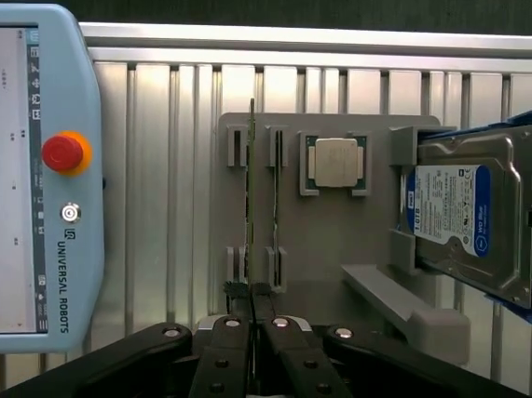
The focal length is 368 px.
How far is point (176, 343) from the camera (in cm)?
9.5
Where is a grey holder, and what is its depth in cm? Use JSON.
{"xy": [318, 249], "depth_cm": 34.1}
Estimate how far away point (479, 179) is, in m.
0.233
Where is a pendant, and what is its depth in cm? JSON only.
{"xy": [11, 174], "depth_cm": 30.8}
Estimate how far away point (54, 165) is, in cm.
28.4
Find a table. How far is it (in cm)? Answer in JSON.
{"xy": [159, 184], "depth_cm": 34.5}
